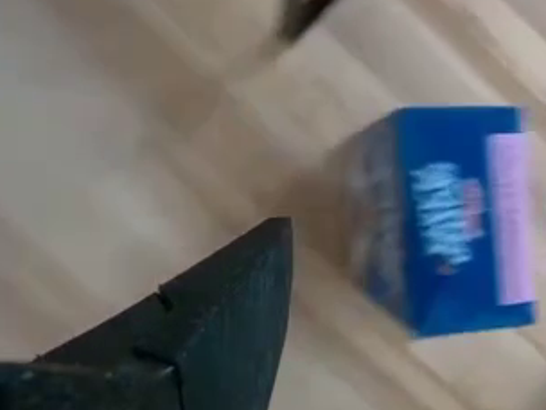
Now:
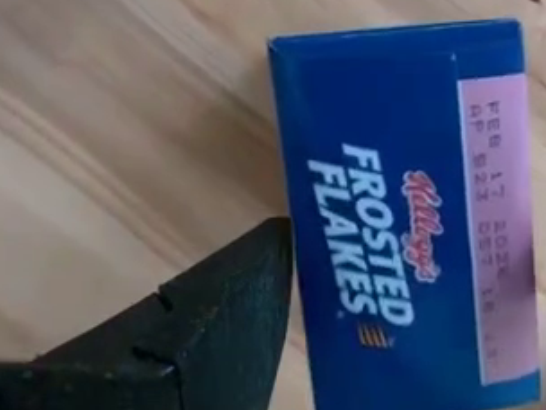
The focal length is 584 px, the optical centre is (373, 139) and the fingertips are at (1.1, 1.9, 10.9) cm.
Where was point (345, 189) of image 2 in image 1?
[429, 186]
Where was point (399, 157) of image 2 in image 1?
[461, 170]
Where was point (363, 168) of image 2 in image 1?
[439, 174]
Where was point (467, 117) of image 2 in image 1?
[493, 154]
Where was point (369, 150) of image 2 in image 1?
[443, 164]
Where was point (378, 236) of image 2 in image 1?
[446, 212]
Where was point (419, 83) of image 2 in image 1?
[466, 132]
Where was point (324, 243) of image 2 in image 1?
[414, 215]
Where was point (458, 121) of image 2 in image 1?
[487, 156]
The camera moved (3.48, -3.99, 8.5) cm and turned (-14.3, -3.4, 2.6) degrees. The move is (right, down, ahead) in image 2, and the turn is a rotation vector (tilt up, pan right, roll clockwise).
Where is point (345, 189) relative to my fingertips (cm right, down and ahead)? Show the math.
Same point in image 1: (429, 186)
Lens distortion: small
Corrected for the turn = (429, 186) rotated by (14.3, 3.4, -2.6) degrees = (464, 36)
Disparity in y = 36 - 189 = -153 px
Pixels from centre = 36 - 139 = -103 px
Depth = (focal length * move down - pixels from centre * move ahead) / disparity = (584 * (-3.99) - (-103) * 8.5) / (-153) = (-2330.16 - (-875.5)) / (-153) = -1454.66 / (-153) = 9.5 cm
Right of the camera = (x - centre x) * depth / focal length = (345 - 373) * 9.5 / 584 = -0.5 cm
Down from the camera = (y - centre y) * depth / focal length = (189 - 139) * 9.5 / 584 = 0.8 cm
Offset = (right, down, depth) - fingertips = (-0.5, 0.8, 9.5) - (1.1, 1.9, 10.9) = (-1.6, -1.1, -1.4) cm
Between the fingers? maybe
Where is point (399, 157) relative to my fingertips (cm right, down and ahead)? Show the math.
Same point in image 1: (461, 170)
Lens distortion: small
Corrected for the turn = (461, 170) rotated by (14.3, 3.4, -2.6) degrees = (497, 17)
Disparity in y = 17 - 157 = -140 px
Pixels from centre = 17 - 139 = -122 px
Depth = (focal length * move down - pixels from centre * move ahead) / disparity = (584 * (-3.99) - (-122) * 8.5) / (-140) = (-2330.16 - (-1037)) / (-140) = -1293.16 / (-140) = 9.2 cm
Right of the camera = (x - centre x) * depth / focal length = (399 - 373) * 9.2 / 584 = 0.4 cm
Down from the camera = (y - centre y) * depth / focal length = (157 - 139) * 9.2 / 584 = 0.3 cm
Offset = (right, down, depth) - fingertips = (0.4, 0.3, 9.2) - (1.1, 1.9, 10.9) = (-0.7, -1.6, -1.7) cm
Between the fingers? no
